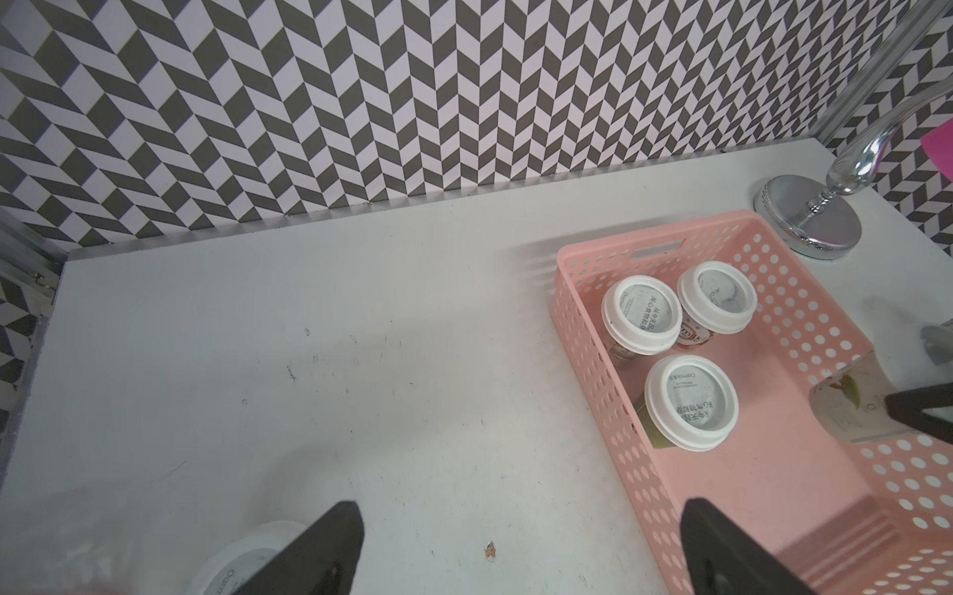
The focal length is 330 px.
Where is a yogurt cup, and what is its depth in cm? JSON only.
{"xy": [686, 405], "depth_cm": 27.2}
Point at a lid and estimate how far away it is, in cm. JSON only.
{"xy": [640, 302], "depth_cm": 31.3}
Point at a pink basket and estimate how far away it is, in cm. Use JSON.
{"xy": [849, 509], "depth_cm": 31.2}
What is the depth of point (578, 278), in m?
0.351
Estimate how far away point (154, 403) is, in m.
0.292
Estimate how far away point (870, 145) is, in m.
0.429
